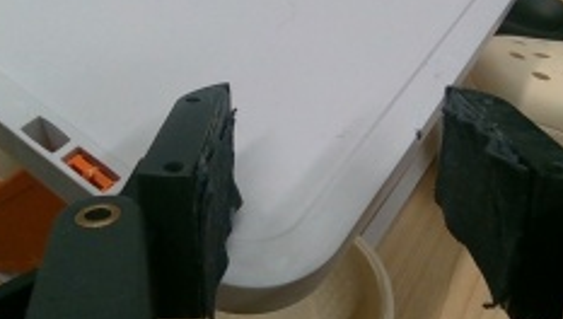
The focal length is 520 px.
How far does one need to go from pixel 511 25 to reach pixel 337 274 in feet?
0.96

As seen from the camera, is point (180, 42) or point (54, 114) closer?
point (54, 114)

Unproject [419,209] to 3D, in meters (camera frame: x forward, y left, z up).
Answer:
(0.318, -0.083, -0.029)

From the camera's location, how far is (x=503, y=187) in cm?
7.7

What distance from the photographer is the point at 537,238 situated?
0.241ft

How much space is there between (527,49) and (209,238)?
290mm

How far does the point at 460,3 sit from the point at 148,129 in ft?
0.35

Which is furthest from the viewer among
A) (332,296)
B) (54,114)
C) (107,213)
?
(332,296)

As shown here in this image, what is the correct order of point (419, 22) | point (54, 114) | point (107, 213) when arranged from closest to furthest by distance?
point (107, 213)
point (54, 114)
point (419, 22)

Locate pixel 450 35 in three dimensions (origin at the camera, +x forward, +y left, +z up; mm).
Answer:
(147, -48, 36)

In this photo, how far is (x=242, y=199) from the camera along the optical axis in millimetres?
108

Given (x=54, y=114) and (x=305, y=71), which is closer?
(x=54, y=114)

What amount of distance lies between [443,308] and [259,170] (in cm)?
20.6

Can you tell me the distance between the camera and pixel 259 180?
0.367ft

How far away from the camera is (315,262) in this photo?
0.10m

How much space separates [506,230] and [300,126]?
5.7cm

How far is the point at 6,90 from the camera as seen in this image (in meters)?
0.11

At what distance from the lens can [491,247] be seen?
8.2cm

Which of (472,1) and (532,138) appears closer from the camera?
(532,138)

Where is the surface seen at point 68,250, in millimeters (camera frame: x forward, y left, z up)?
(64, 26, -11)

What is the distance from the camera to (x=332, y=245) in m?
0.10

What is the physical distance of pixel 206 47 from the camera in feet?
0.44

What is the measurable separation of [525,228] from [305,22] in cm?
9.2
